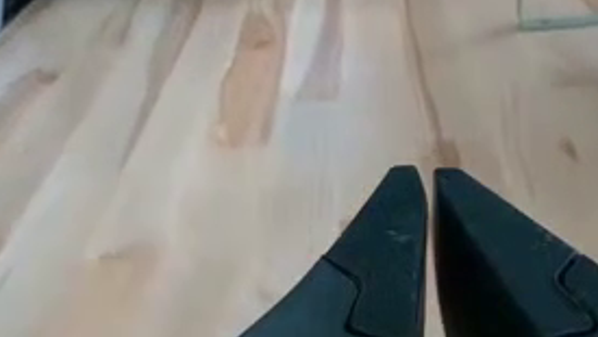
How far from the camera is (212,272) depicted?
34.6cm

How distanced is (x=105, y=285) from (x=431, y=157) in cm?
18.1

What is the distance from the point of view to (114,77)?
0.543 meters

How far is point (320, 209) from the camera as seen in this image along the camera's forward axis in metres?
0.374

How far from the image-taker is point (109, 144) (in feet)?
1.508

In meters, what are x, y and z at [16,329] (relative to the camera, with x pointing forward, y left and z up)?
(0.337, 0.123, -0.070)

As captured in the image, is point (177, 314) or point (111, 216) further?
point (111, 216)

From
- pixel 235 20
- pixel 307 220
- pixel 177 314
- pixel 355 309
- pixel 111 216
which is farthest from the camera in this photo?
pixel 235 20

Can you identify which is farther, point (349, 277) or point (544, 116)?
point (544, 116)

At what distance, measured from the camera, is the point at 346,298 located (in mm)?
68

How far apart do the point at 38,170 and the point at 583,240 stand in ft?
1.036

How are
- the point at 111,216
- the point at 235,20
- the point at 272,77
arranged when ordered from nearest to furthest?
the point at 111,216, the point at 272,77, the point at 235,20

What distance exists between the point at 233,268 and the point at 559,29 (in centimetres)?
31.2

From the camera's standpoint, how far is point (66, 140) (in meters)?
0.473

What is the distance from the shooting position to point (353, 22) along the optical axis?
0.569m

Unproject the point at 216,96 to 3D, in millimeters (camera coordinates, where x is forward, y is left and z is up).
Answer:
(493, 56, 50)

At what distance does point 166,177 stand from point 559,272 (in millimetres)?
363

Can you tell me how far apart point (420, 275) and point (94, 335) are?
27.8 centimetres

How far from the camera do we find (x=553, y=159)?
0.376m

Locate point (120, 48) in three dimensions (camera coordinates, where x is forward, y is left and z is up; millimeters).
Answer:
(585, 143, 98)

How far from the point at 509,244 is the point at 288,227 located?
0.290 m

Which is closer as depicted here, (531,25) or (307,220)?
(307,220)

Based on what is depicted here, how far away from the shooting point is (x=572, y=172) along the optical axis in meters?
0.364
